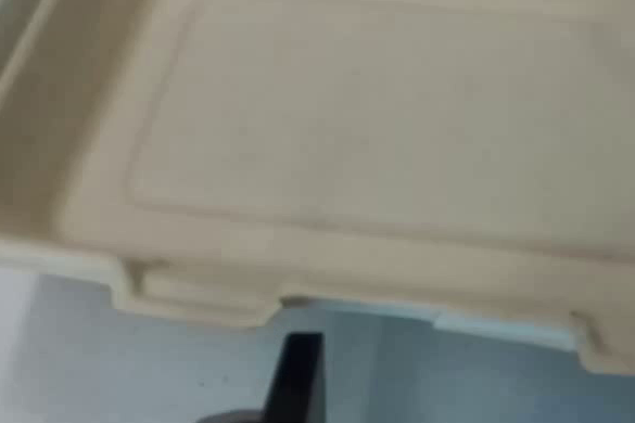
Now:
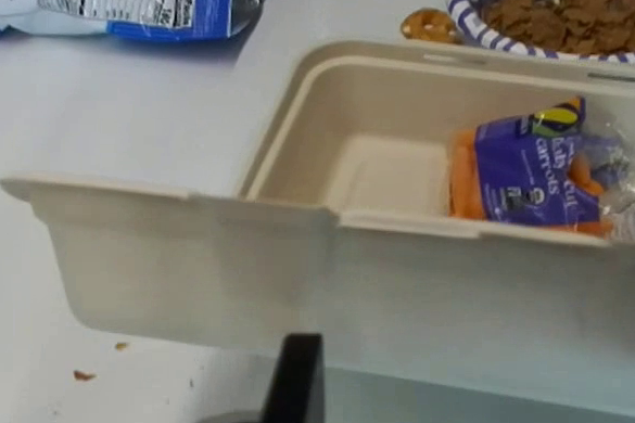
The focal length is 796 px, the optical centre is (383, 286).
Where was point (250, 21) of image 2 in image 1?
out of view
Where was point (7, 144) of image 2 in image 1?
out of view
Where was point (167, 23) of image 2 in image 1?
out of view
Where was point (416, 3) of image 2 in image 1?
out of view
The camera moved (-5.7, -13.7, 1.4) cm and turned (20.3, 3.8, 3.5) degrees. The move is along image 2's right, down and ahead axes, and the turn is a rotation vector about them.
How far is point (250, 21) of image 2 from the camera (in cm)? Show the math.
Same point in image 1: out of view, so can't triangulate
Depth: about 50.6 cm
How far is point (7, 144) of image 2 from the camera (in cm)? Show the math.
Same point in image 1: out of view, so can't triangulate
Depth: about 43.6 cm
